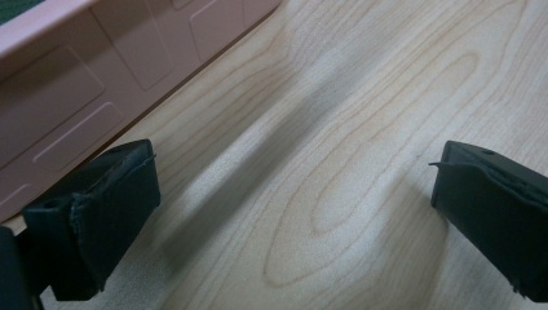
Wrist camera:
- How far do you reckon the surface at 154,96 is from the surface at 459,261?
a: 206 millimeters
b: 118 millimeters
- b
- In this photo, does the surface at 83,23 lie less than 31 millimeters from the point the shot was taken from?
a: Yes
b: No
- b
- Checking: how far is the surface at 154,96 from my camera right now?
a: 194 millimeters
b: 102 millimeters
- b
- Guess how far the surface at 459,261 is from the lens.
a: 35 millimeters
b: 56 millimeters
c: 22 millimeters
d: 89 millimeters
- d
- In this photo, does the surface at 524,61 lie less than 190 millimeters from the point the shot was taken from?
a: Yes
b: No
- a
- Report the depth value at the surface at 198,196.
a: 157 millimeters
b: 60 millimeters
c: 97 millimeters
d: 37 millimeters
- c
